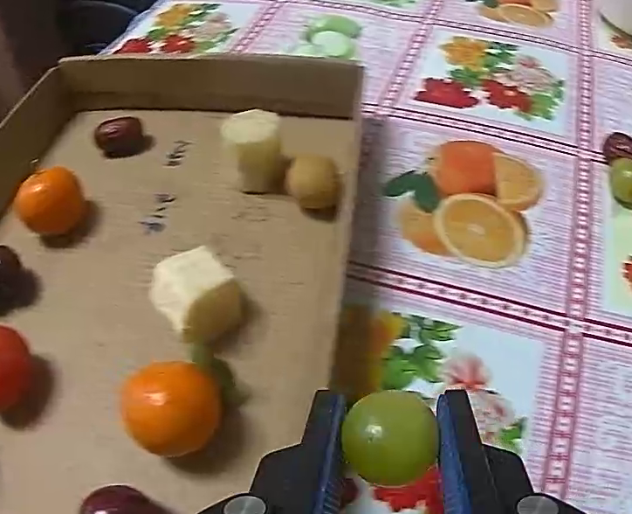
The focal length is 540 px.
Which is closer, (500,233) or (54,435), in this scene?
(54,435)

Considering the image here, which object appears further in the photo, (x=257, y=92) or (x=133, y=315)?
(x=257, y=92)

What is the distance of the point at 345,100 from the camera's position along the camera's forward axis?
0.30m

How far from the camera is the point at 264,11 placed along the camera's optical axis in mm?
408

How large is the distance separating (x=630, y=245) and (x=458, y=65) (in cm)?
17.6

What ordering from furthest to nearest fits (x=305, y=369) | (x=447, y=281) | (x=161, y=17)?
(x=161, y=17)
(x=447, y=281)
(x=305, y=369)

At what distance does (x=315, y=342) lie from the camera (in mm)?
213

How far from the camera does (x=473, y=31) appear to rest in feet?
1.22

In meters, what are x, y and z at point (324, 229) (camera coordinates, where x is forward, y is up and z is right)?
(0.252, 0.013, 0.004)

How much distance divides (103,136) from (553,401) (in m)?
0.27

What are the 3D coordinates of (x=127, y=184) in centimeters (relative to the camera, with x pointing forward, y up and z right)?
(28.0, 3.9, -10.3)

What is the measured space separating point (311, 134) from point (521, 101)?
13.6 cm

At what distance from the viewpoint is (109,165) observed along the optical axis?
29.2 cm

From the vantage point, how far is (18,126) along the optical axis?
286 mm

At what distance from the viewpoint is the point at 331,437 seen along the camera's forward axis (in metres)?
0.10

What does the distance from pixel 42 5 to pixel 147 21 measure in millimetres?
1036

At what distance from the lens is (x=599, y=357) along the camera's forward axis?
0.20m
